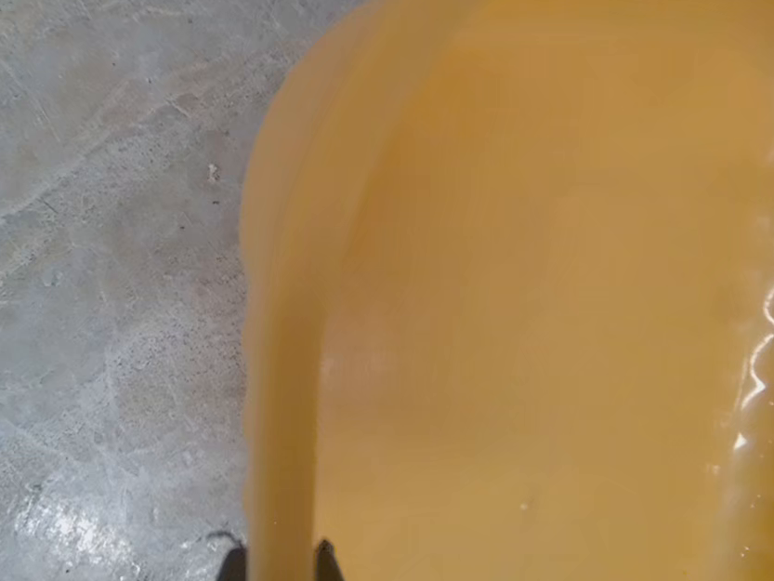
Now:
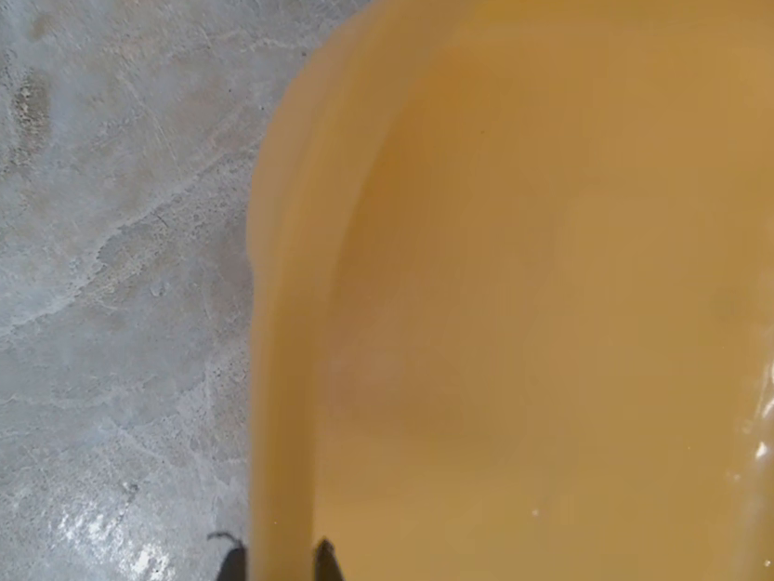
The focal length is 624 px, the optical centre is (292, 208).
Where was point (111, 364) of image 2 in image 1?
[4, 362]
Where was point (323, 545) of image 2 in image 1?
on the gripper
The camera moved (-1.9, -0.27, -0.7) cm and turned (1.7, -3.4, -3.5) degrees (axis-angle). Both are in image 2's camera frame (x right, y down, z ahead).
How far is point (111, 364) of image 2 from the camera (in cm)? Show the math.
In image 1: (4, 362)
Lens distortion: small, but non-square pixels can throw off triangulation
Estimated depth ~ 18.7 cm
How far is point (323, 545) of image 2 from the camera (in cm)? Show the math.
In image 1: it moves with the camera, so can't triangulate
Estimated depth ~ 8.9 cm
